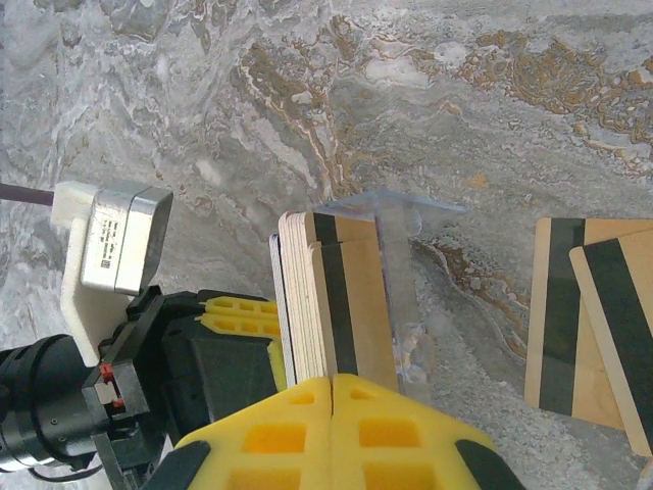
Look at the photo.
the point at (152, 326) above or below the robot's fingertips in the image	above
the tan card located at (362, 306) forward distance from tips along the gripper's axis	2.7 cm
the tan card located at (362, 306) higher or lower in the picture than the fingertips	higher
